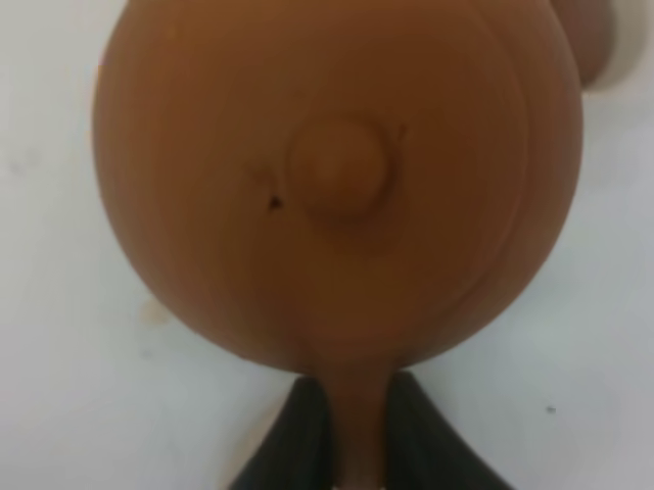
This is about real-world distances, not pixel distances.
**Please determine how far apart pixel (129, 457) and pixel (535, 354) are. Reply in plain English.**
The distance is about 18.8 cm.

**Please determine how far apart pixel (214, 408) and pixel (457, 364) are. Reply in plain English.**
The distance is about 11.0 cm.

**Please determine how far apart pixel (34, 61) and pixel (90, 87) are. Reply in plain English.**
The distance is about 1.9 cm.

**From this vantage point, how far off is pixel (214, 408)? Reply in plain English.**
Maybe 25.5 cm.

